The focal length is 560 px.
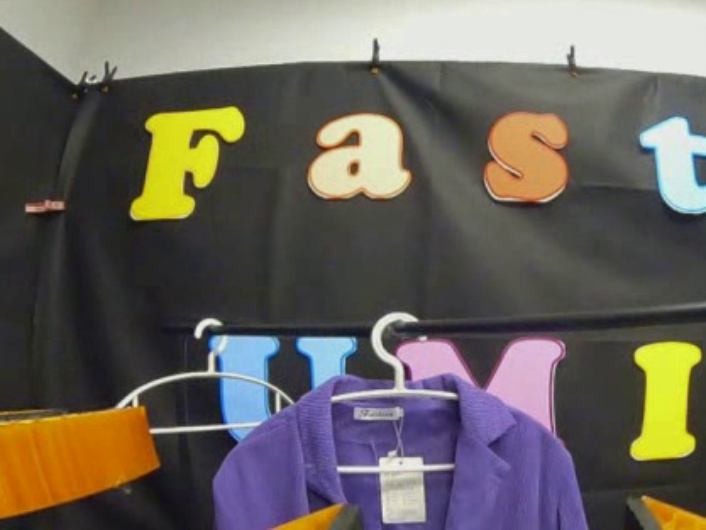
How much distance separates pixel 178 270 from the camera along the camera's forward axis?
1172 mm

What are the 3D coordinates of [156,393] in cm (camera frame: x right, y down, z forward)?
(-45.0, 31.5, 111.8)

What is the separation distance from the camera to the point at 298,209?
116.6cm

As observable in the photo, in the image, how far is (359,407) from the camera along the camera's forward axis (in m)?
0.565

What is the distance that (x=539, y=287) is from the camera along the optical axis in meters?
1.060

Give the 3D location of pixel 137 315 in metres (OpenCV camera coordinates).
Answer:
(-0.501, 0.129, 1.167)

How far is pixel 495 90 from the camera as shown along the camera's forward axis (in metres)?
1.182

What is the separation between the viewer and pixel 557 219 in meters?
1.088

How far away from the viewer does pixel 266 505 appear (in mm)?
519

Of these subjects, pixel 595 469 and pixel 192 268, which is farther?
pixel 192 268

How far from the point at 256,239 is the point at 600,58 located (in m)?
1.011

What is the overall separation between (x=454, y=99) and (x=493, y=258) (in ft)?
1.448

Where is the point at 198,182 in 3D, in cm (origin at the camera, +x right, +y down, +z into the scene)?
(-36.5, -21.1, 120.6)

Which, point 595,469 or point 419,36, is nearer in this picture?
point 595,469

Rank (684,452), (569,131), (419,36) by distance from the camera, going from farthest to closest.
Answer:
(419,36) → (569,131) → (684,452)

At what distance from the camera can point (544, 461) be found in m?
0.534

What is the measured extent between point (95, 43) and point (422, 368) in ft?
6.125

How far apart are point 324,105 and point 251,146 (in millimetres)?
200

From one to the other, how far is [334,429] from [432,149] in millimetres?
805

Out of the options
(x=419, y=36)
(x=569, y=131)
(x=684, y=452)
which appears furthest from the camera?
(x=419, y=36)

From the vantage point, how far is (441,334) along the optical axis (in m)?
0.531

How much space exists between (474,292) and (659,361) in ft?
1.392
